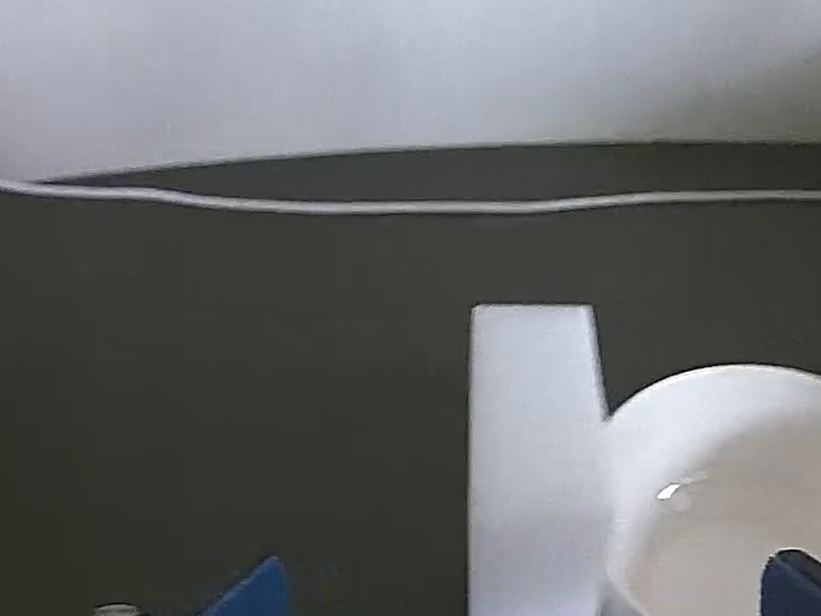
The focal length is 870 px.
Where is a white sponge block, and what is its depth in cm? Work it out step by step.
Location: (536, 391)
Opposite edges: (469, 514), (611, 515)
Size in the image = √((611 - 469)² + (515 - 514)²) = 142 px
True size ≈ 2.9 cm
Distance from the camera = focal length · true size / size in the image = 870 · 2.9 / 142 = 17.8 cm
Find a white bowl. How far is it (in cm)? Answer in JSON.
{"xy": [686, 534], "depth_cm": 26.0}
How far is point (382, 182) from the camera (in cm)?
46.3
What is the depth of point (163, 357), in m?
0.343
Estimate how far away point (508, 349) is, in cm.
20.4
